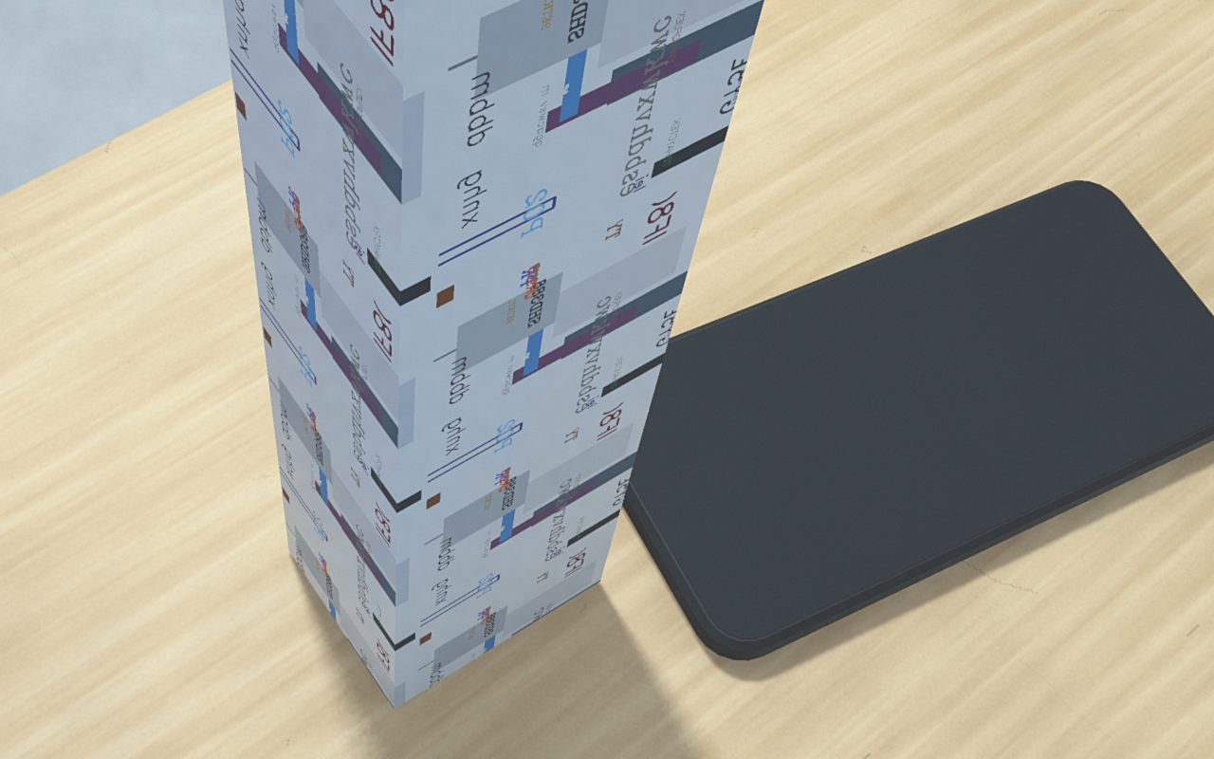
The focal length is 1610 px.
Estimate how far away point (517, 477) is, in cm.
25.7
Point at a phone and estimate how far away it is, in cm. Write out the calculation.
Location: (914, 414)
Endpoints: (850, 268), (984, 549)
Apparent span = √((984 − 850)² + (549 − 268)²) = 311 px
Real span ≈ 7.2 cm
Distance from the camera = focal length × real span / apparent span = 1610 × 7.2 / 311 = 37.3 cm
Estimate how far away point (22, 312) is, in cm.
34.7
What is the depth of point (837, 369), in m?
0.35
